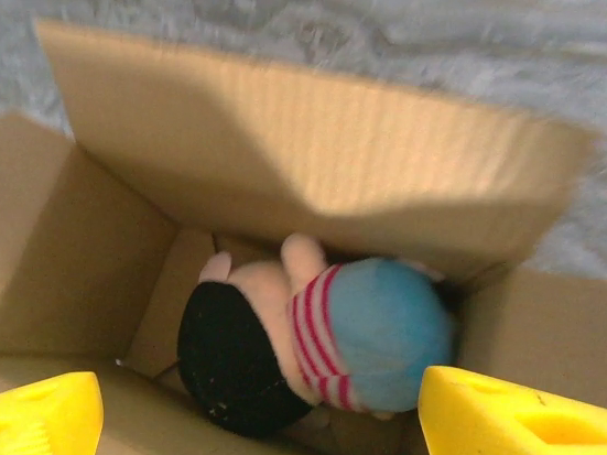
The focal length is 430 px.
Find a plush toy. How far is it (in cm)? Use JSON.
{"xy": [290, 336], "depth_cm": 24.9}
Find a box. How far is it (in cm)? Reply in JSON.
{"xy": [54, 249], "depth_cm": 24.7}
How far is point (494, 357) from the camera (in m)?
0.169
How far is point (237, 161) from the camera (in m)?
0.205
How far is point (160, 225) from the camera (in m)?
0.349
